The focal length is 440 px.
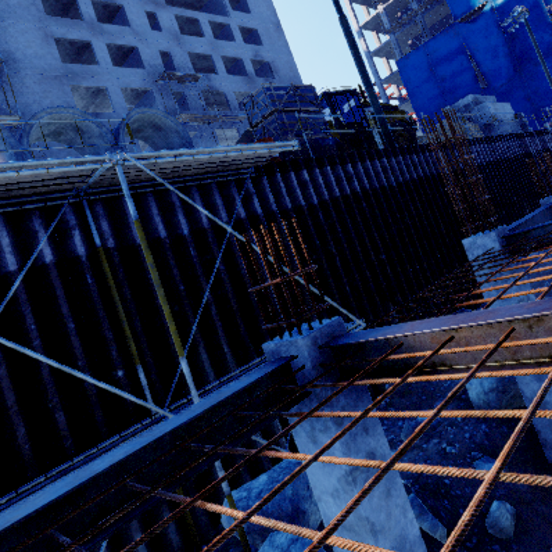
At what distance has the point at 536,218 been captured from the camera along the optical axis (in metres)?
9.75

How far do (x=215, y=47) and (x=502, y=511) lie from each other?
45.9 m

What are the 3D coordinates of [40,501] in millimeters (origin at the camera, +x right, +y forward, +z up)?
(-1388, 2876, -1315)

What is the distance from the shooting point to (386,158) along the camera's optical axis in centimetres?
1434

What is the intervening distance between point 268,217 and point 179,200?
230 centimetres

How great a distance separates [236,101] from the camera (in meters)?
43.3

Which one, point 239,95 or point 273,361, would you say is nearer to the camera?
point 273,361

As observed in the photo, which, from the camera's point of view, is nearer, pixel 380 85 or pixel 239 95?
pixel 239 95

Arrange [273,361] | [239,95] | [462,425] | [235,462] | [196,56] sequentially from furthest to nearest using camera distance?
[239,95]
[196,56]
[462,425]
[235,462]
[273,361]

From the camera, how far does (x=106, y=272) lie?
7.52 metres

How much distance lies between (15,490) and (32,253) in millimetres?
3259

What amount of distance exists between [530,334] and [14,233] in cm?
709

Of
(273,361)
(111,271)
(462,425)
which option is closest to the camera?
(273,361)

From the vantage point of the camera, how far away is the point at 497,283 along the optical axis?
25.2 ft

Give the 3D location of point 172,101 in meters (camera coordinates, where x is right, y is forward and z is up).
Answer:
(-9.15, 38.40, 15.58)

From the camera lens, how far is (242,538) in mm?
6475

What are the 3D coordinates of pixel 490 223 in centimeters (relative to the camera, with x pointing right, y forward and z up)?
(395, 793, 98)

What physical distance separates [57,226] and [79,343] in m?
1.94

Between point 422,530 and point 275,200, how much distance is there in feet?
23.3

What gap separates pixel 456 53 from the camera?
4546cm

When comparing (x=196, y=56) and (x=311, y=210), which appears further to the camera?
(x=196, y=56)

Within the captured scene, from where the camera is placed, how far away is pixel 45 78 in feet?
104

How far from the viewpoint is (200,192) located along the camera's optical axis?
369 inches
